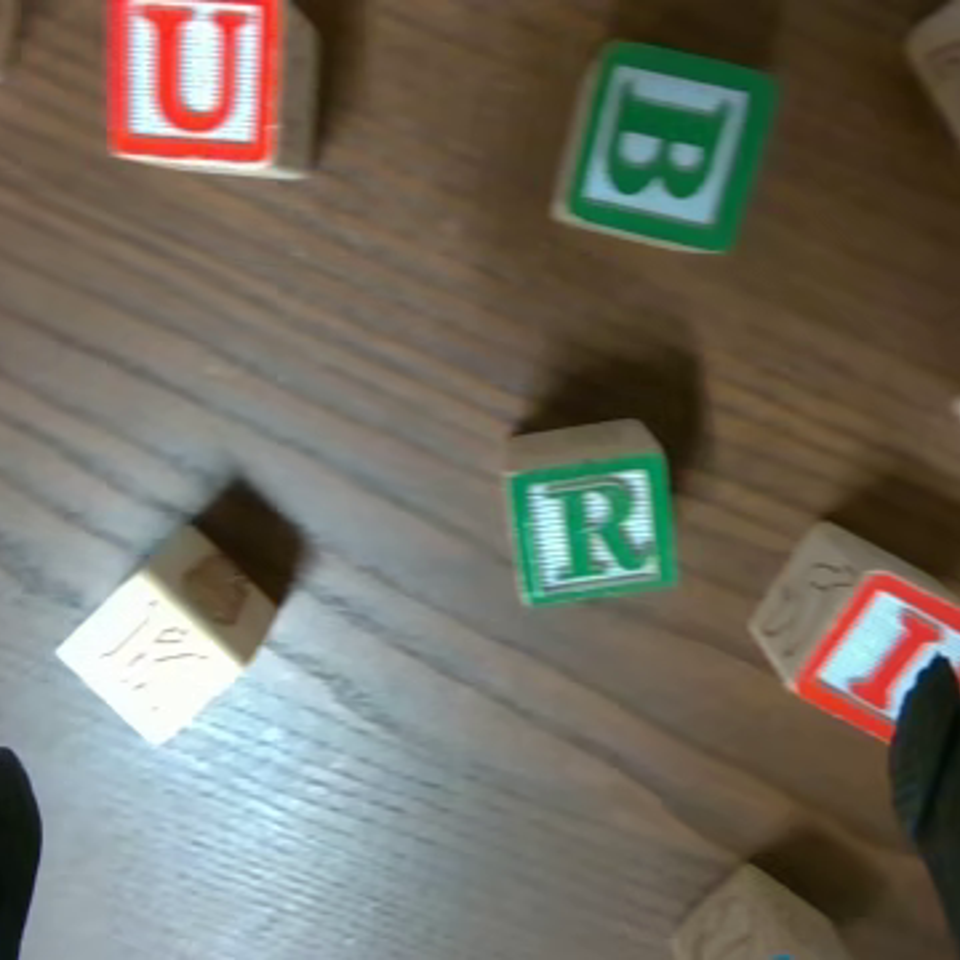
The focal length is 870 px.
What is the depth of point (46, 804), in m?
0.226
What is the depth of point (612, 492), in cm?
16.3
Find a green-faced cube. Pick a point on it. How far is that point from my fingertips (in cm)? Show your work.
Where the fingertips would meet: pixel (437, 794), depth ≈ 9.5 cm
Green-faced cube: pixel (676, 108), depth ≈ 14.4 cm
Forward = object depth - fingertip depth = 14.4 - 9.5 = 4.9 cm
Right of the fingertips ≈ 4.0 cm
Down from the fingertips ≈ -9.6 cm
Distance = sqrt(forward^2 + right^2 + down^2) = sqrt(4.9^2 + 4.0^2 + (-9.6)^2) = 11.5 cm
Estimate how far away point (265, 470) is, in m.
0.198
